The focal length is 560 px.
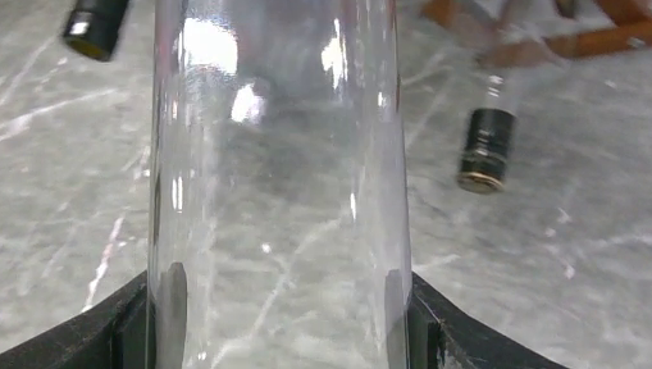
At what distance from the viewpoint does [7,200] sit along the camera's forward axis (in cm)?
43.9

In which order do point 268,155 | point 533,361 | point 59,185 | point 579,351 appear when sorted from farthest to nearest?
1. point 59,185
2. point 579,351
3. point 268,155
4. point 533,361

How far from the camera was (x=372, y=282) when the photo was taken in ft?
0.36

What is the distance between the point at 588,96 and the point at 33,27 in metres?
0.46

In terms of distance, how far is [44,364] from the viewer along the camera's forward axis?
8.1cm

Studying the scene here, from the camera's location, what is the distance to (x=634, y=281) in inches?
16.03

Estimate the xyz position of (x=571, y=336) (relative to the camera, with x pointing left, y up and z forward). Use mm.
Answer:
(-177, -109, 398)

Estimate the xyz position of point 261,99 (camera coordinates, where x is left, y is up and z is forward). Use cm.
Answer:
(1.3, 1.7, 11.1)

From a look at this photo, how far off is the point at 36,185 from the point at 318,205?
0.41 metres

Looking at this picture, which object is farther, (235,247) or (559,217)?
(559,217)

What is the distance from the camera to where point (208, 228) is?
4.09 inches

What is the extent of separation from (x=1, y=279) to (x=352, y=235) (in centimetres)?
41.3

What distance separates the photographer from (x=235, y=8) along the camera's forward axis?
11.5 cm

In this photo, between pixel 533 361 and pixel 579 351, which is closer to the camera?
pixel 533 361

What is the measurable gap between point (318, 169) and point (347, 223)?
0.040 ft

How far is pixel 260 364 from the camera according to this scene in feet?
0.32

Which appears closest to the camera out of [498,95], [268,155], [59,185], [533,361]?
[533,361]

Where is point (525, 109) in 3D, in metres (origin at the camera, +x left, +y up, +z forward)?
(-0.156, 0.058, 0.443)

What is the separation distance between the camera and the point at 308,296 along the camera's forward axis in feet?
0.34

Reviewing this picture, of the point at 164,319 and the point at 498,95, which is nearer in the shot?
the point at 164,319

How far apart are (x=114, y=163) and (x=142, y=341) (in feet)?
1.20

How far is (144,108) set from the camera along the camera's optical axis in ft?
1.49
